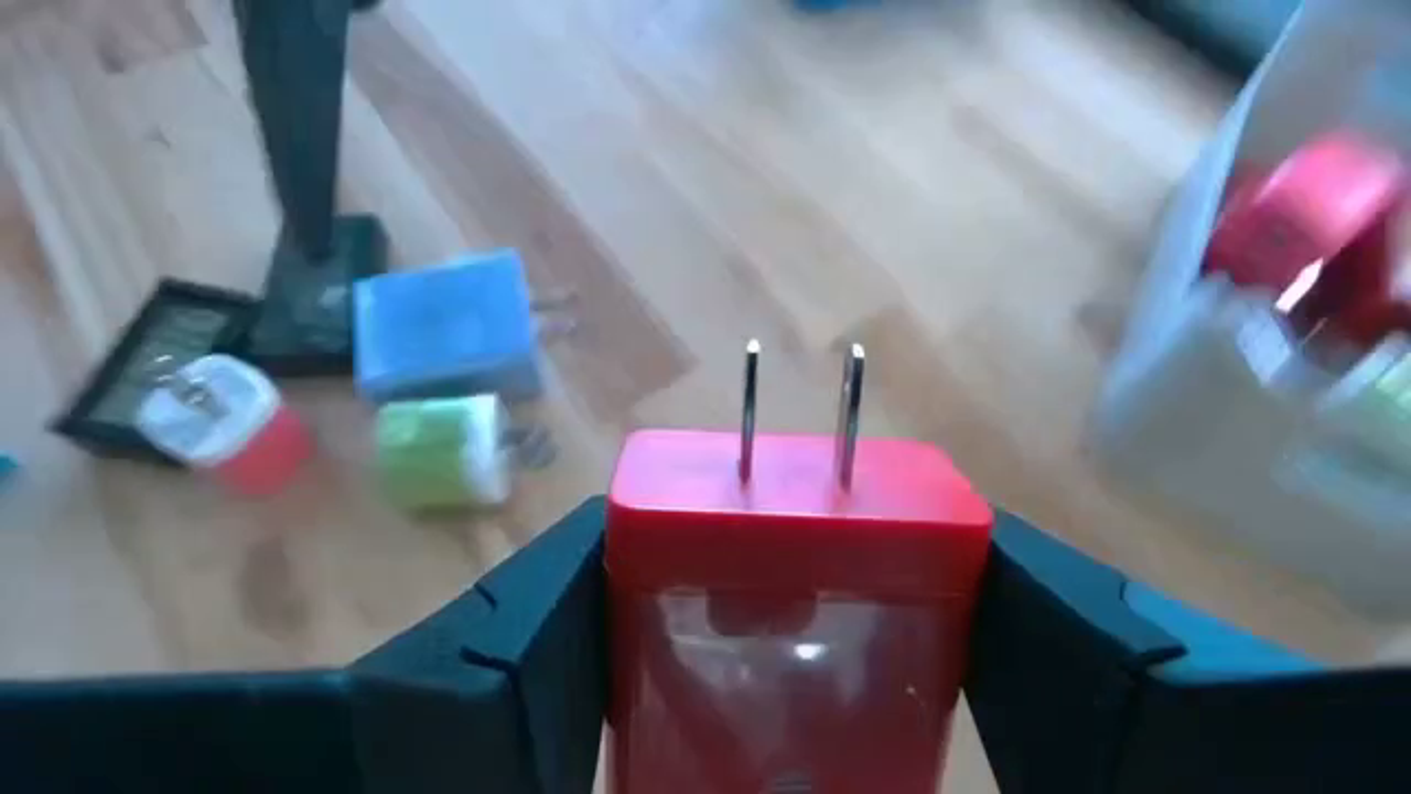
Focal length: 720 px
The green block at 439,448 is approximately 4 centimetres in width.
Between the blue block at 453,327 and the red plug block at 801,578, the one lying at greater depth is the blue block.
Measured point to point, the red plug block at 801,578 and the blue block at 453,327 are 19 centimetres apart.
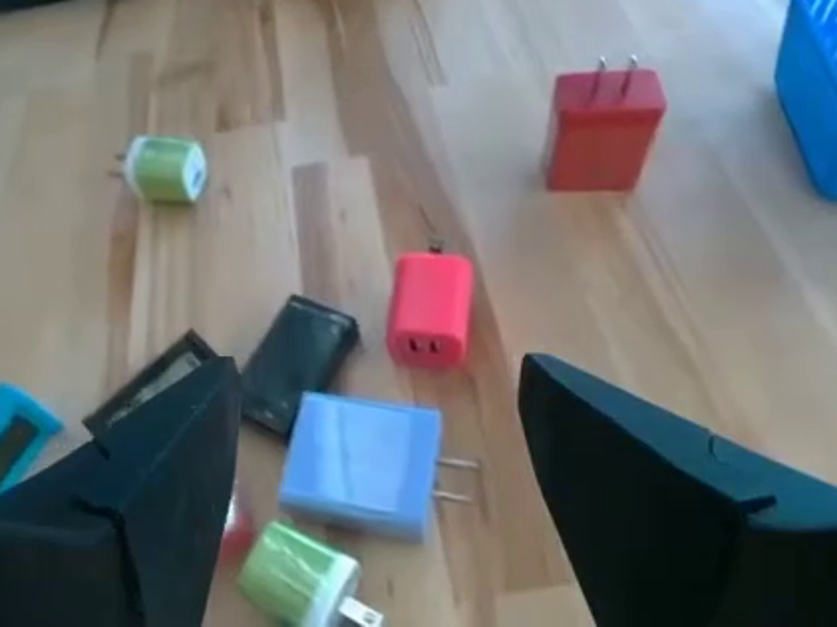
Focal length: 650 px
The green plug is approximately 5 centimetres in width.
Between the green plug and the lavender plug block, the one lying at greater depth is the green plug.
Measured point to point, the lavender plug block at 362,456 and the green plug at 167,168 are 19 centimetres apart.
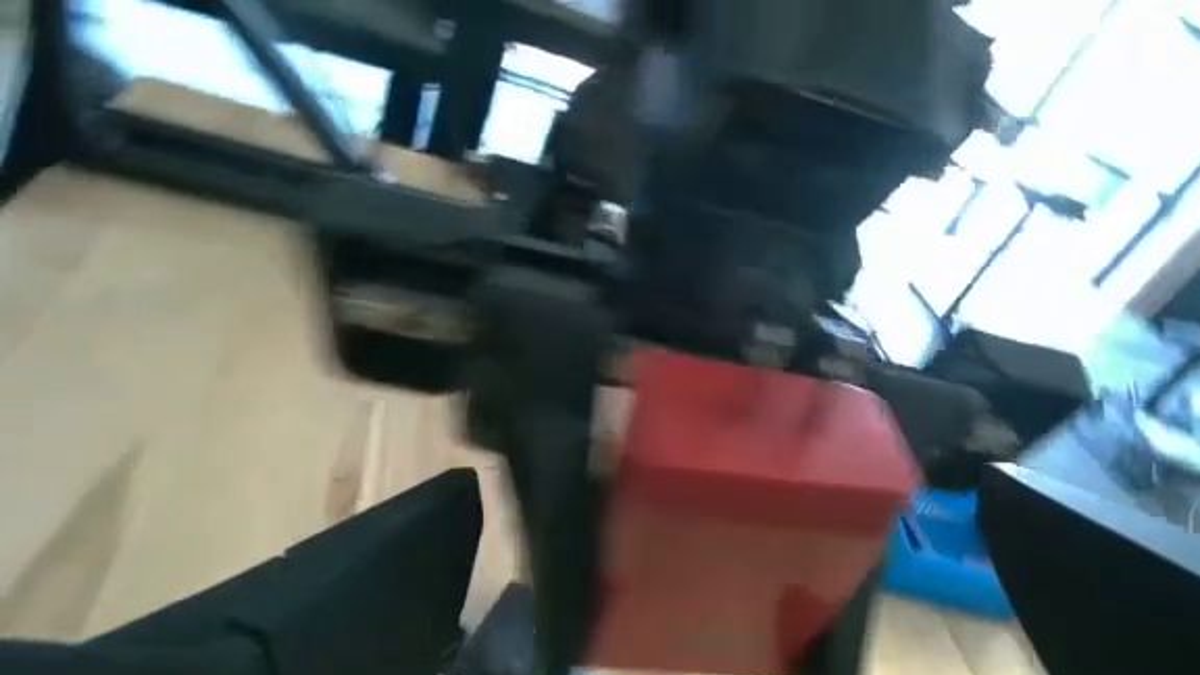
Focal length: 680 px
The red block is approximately 5 centimetres in width.
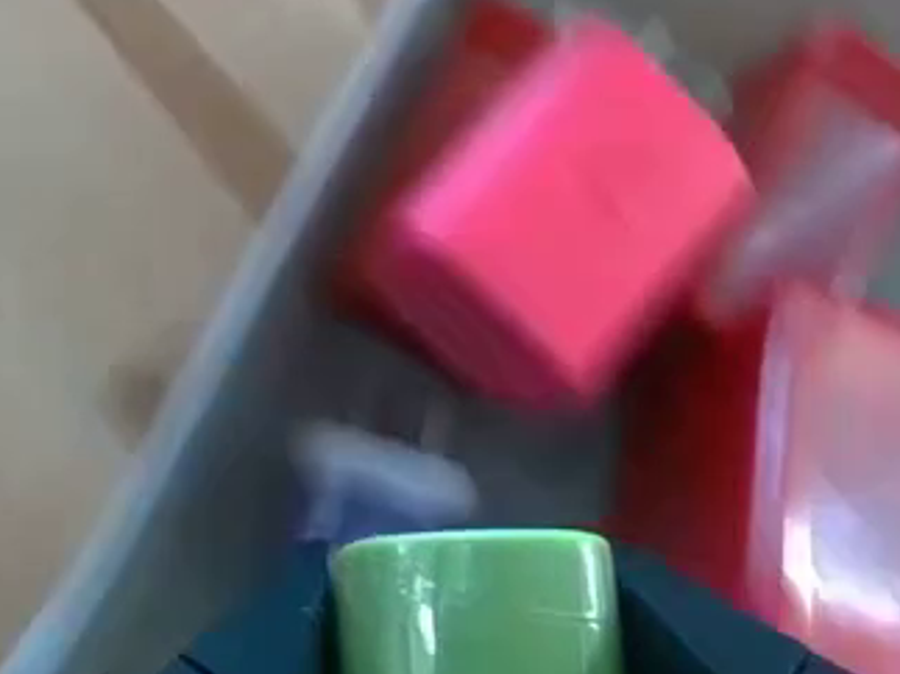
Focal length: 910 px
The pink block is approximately 5 centimetres in width.
